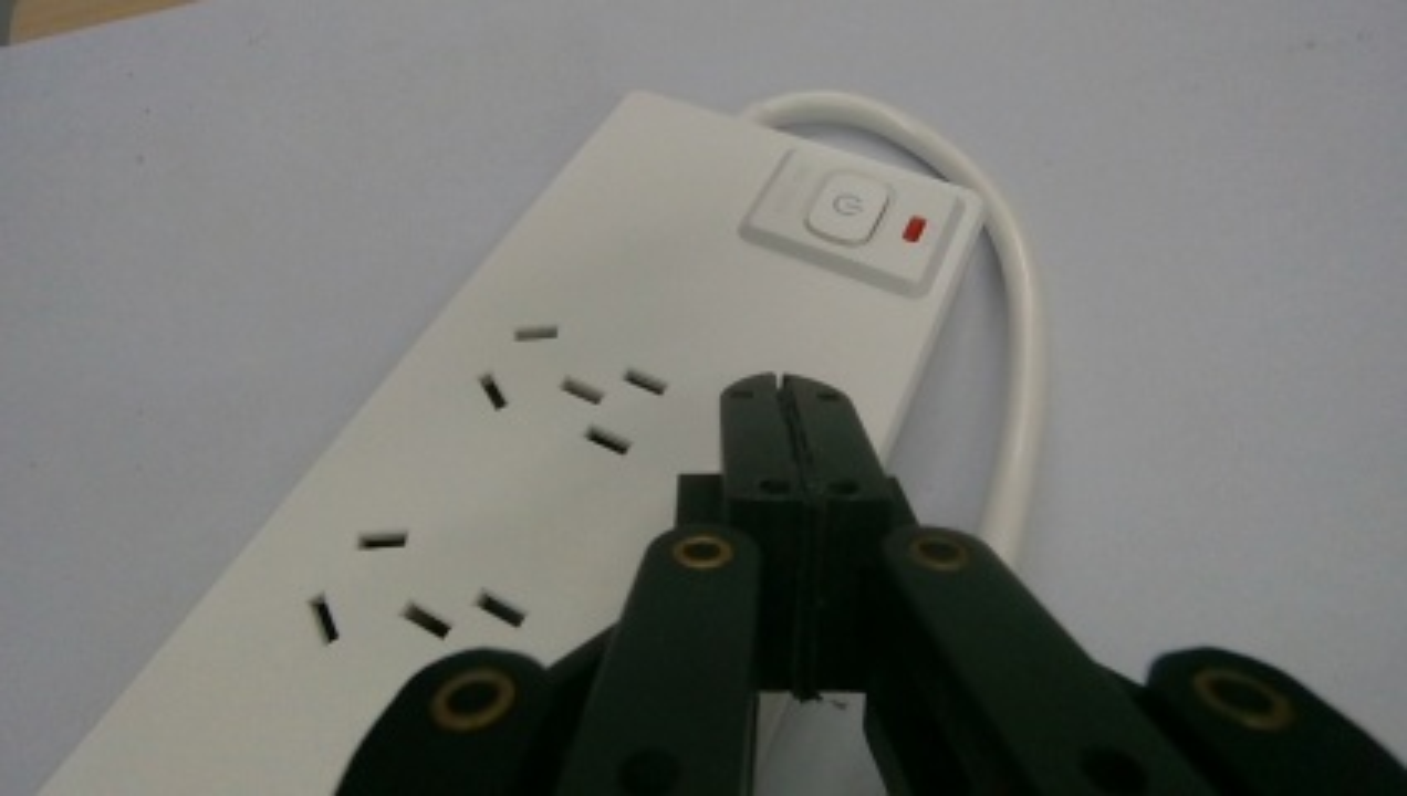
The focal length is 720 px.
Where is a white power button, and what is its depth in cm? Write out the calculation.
Pixel: (851, 200)
Edge pixels: (821, 194), (878, 222)
Size in pixels = √((878 - 821)² + (222 - 194)²) = 64 px
Real size ≈ 1.3 cm
Distance from the camera = focal length × real size / size in pixels = 720 × 1.3 / 64 = 14.6 cm
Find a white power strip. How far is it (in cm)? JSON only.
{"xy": [725, 253], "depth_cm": 14.2}
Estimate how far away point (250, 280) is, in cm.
17.6
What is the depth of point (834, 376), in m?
0.127
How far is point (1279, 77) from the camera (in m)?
0.200
